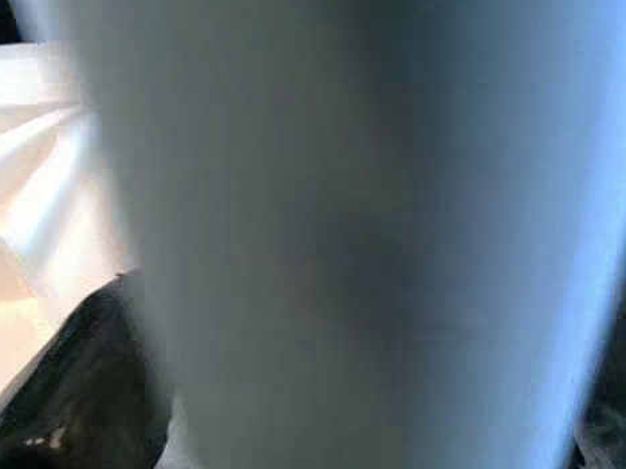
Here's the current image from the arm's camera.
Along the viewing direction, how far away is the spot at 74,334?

67mm.

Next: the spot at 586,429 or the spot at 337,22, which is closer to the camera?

The spot at 337,22.

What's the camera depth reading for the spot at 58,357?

64mm.

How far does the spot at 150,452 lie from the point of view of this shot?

75mm.

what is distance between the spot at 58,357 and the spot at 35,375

3mm.

